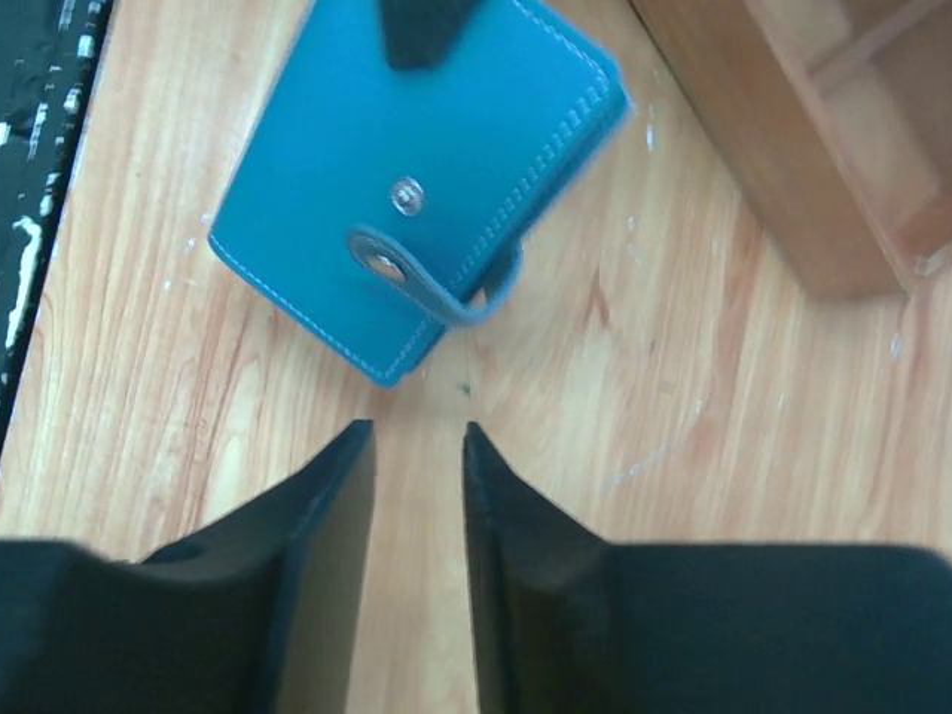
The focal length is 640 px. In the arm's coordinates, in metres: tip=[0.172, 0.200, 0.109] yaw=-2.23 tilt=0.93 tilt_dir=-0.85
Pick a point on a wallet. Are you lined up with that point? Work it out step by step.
Wallet: at (446, 104)
Spot straight below the gripper: (362, 413)
Gap right in the picture ≈ 0.005 m
Gap up in the picture ≈ 0.076 m
Picture right, in the arm's axes = (cos(yaw), sin(yaw)) = (cos(-2.23), sin(-2.23)) = (-0.612, -0.790)
Picture up, in the arm's axes = (-sin(yaw), cos(yaw)) = (0.790, -0.612)
Move = gap right · picture right + gap up · picture up = 0.005 · (-0.612, -0.790) + 0.076 · (0.790, -0.612) = (0.057, -0.050) m
Target = tip + move = (0.172, 0.200) + (0.057, -0.050) = (0.229, 0.150) m
Distance to move = √(0.057² + (-0.050)²) = 0.076 m
Lined up (within 0.02 m)? 0.076 ≥ 0.02, so no
